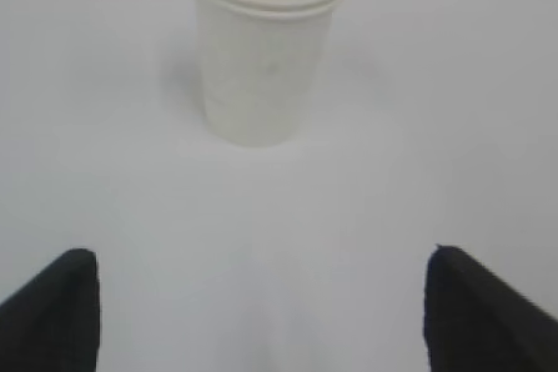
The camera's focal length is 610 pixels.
to point at the paper cup how must the gripper move in left right and up down
(in centimeters) Digits only. Positive means right and up. -> (+0.2, +1.3)
How far is it, along the gripper's heading, from the fingertips to the paper cup? (in centimeters) Digits only. -> 16.6
